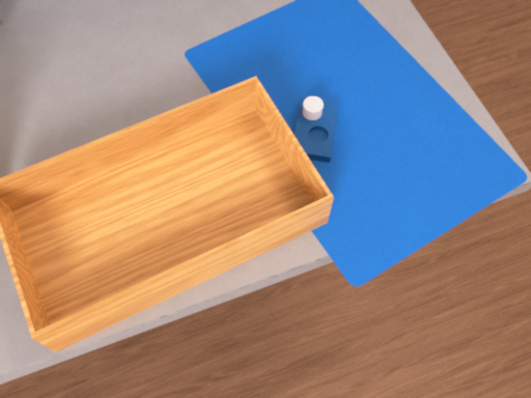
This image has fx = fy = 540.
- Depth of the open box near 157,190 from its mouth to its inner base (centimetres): 6.7
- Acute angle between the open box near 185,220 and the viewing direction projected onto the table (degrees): 63
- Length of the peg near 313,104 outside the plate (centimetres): 1.9
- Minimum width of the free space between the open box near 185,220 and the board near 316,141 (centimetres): 0.5
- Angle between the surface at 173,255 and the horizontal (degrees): 0
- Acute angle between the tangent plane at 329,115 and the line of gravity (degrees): 90
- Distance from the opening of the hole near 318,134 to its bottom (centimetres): 0.8
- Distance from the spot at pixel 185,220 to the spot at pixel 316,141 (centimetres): 21.2
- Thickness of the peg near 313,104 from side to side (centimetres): 2.8
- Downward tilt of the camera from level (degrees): 63
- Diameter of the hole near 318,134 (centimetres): 2.8
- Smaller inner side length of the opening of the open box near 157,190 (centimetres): 19.4
